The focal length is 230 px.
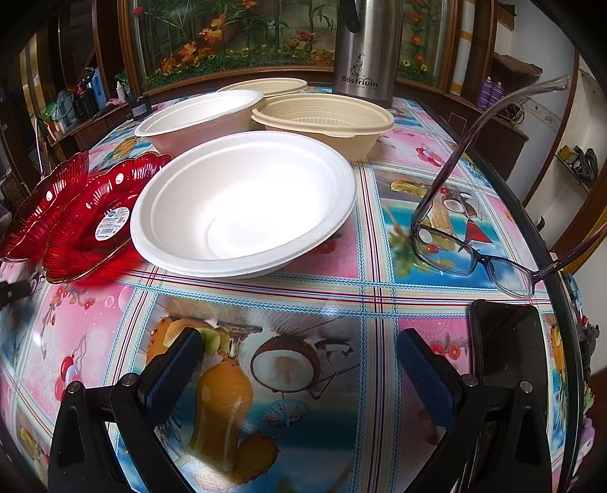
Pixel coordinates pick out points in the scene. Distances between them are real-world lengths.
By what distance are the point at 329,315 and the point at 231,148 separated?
138 millimetres

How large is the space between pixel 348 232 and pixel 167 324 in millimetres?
130

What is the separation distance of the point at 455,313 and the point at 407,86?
127.7cm

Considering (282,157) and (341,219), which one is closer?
(341,219)

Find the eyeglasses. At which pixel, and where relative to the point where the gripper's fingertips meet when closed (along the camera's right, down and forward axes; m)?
[470, 254], offset (0.133, -0.042, 0.017)

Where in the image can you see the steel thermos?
(366, 49)

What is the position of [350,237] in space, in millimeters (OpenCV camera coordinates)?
(34, -17, 155)

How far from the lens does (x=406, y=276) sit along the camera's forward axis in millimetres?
136

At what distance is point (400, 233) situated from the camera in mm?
158

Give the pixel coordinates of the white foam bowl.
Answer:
(242,204)

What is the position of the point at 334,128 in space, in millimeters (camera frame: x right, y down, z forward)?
(26, -102, 157)

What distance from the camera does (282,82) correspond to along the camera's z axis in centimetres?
31.8

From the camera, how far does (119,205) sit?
18.2 cm

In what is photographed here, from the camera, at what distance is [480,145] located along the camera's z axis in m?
0.88

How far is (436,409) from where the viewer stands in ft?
0.20

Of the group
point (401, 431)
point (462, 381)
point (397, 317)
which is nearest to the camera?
point (462, 381)

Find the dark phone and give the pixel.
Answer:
(508, 348)

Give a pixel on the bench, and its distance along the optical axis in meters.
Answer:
(379,299), 0.127 meters

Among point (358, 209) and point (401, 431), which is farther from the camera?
point (358, 209)

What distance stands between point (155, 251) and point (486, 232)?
247 mm

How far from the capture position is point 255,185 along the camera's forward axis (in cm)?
16.6

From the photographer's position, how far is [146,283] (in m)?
0.13

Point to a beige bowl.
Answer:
(323, 121)
